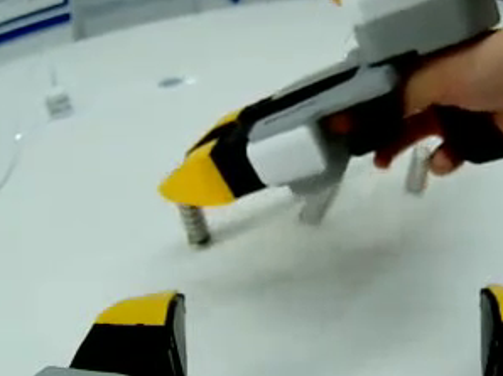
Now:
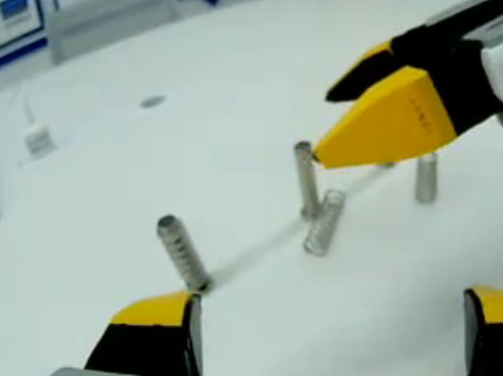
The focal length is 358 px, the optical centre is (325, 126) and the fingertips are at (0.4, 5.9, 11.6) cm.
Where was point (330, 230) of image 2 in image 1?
[324, 207]
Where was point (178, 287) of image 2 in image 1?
[179, 241]
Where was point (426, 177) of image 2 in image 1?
[417, 170]
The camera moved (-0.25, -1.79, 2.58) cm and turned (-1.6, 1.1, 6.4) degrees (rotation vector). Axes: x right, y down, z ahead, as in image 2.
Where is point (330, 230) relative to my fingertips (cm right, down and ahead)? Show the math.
Match in image 1: (324, 207)
Lens distortion: too large to triangulate
Depth by eye ≈ 23.0 cm
Right of the camera ≈ 0.3 cm
Down from the camera ≈ 6.9 cm
Offset = (right, down, depth) − fingertips = (0.3, 6.9, 23.0) − (0.4, 5.9, 11.6) = (-0.1, 1.0, 11.4) cm
Between the fingers? no
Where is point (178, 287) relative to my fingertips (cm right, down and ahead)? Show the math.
Match in image 1: (179, 241)
Lens distortion: too large to triangulate
Depth by eye ≈ 19.6 cm
Right of the camera ≈ -9.3 cm
Down from the camera ≈ 10.2 cm
Offset = (right, down, depth) − fingertips = (-9.3, 10.2, 19.6) − (0.4, 5.9, 11.6) = (-9.7, 4.3, 8.0) cm
Between the fingers? no
